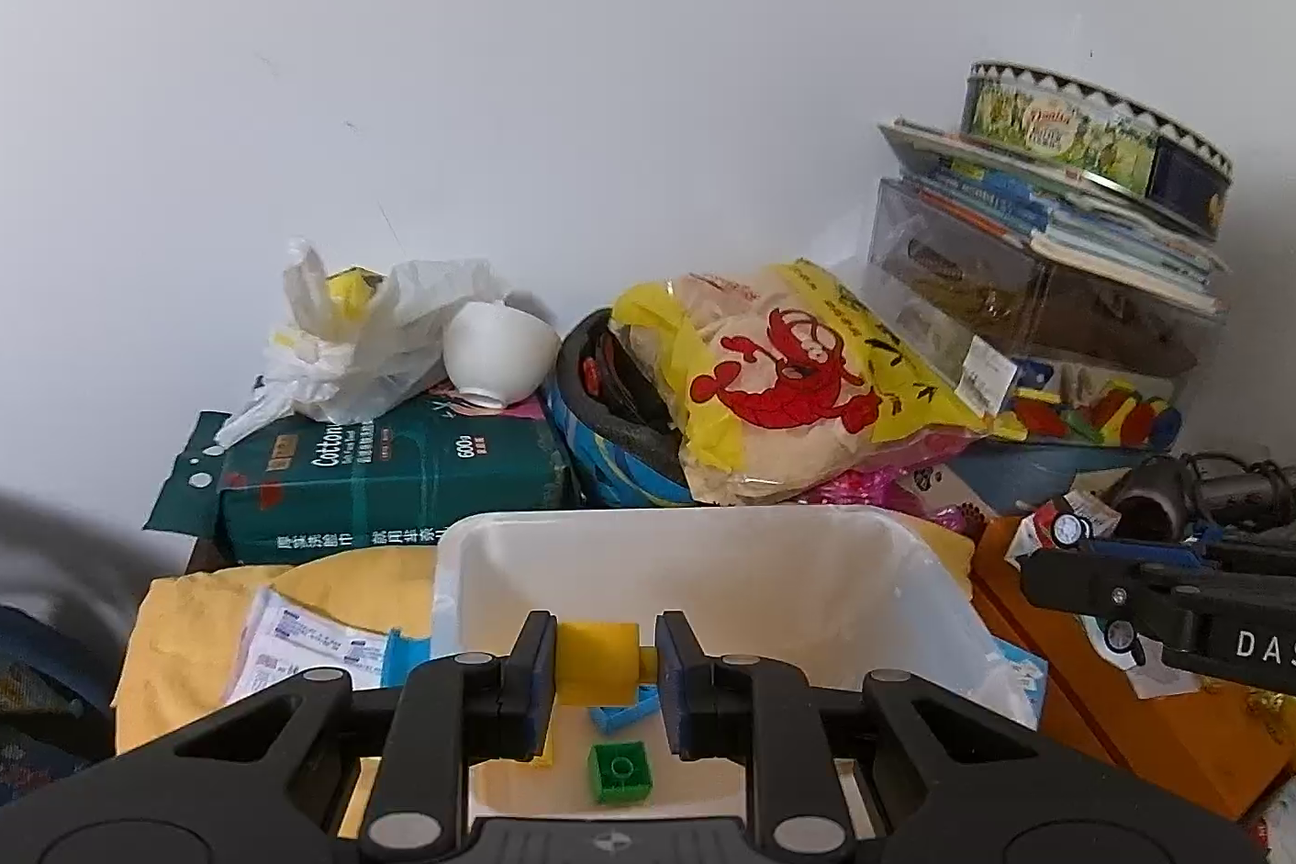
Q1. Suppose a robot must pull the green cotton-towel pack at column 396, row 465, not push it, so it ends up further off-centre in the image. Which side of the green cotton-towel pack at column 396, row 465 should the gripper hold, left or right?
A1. left

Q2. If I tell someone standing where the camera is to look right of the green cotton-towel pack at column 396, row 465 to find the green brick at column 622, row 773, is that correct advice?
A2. yes

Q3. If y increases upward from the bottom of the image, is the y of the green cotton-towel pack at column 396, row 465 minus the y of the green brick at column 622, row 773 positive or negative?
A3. positive

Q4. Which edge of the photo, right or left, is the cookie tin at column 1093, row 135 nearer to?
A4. right

